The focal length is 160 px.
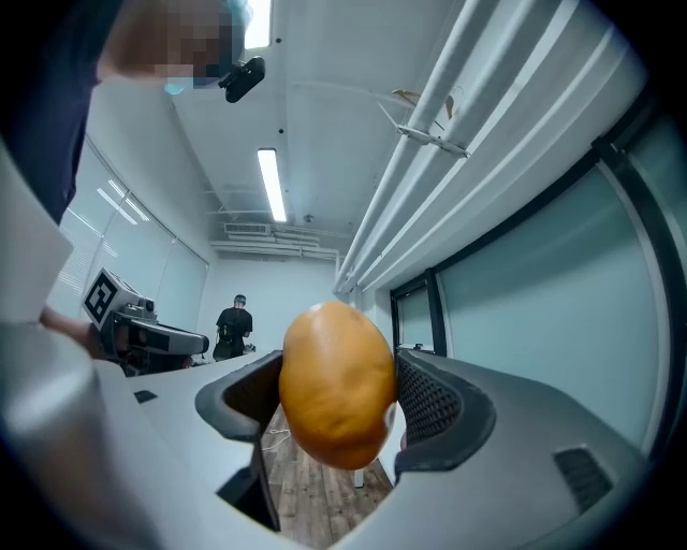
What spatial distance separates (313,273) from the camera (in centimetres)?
374.1

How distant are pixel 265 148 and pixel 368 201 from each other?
73.21 inches

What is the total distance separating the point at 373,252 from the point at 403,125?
1.296 m

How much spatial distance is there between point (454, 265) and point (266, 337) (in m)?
3.374

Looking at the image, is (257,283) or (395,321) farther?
(257,283)

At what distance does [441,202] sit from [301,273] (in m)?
3.180

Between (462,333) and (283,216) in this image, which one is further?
(283,216)

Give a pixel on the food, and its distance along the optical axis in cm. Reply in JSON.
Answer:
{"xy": [336, 385], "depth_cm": 5.8}

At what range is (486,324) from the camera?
98.2cm

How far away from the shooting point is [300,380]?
6.0 centimetres

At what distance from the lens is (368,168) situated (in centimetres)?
216.3

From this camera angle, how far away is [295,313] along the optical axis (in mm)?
3310

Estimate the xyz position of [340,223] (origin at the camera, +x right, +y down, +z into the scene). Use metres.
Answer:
(-0.050, -1.027, 3.415)

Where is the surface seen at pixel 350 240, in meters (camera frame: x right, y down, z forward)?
(0.180, -0.768, 3.906)

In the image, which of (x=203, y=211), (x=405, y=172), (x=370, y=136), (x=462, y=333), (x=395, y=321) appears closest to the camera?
(x=405, y=172)

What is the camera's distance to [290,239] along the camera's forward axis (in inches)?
134.77

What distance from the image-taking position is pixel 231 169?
213.7 cm

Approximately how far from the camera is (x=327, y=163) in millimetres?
2124
